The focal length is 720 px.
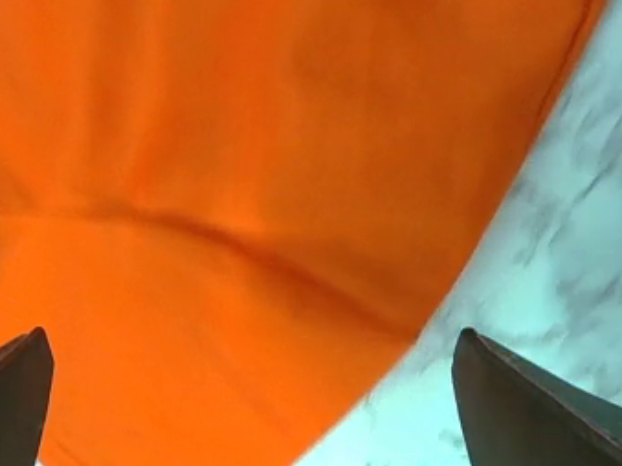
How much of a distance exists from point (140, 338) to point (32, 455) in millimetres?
93

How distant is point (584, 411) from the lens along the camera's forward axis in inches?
4.01

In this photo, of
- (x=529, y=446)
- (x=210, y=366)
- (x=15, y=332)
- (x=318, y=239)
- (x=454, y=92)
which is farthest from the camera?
(x=15, y=332)

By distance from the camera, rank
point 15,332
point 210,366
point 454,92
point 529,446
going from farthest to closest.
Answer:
point 15,332 → point 210,366 → point 454,92 → point 529,446

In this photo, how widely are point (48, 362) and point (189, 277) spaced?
0.232 ft

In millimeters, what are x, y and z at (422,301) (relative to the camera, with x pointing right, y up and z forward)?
(29, -18, 188)

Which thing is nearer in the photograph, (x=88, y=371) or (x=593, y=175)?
(x=593, y=175)

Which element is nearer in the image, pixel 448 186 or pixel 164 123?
pixel 448 186

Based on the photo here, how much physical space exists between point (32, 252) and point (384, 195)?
12.2 cm

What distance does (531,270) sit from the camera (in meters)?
0.184

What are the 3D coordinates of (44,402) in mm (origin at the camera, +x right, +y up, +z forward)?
(-54, -35, 142)

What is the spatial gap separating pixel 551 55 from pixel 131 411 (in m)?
0.167

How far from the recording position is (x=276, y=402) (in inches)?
8.38

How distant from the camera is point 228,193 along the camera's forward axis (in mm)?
202

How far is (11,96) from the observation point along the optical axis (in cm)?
22.1

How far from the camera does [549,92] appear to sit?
6.72 inches

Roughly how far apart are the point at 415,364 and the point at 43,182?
0.420 ft

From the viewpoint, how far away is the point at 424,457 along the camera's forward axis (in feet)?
0.673

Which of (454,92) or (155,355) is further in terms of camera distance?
(155,355)

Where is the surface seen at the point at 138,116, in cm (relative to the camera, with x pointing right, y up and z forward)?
(-5.0, 3.4, 20.7)

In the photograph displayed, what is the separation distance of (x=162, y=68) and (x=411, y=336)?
0.101 m

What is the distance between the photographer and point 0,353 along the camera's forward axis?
0.418 feet

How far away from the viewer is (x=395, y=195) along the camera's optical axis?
182mm
